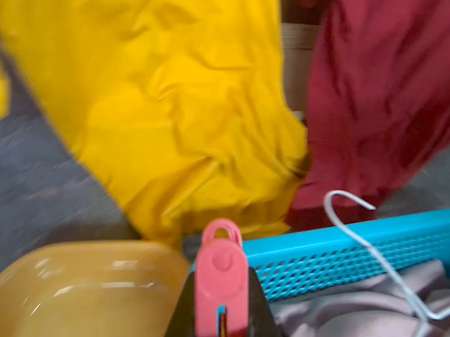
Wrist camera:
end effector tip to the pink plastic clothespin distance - 3 cm
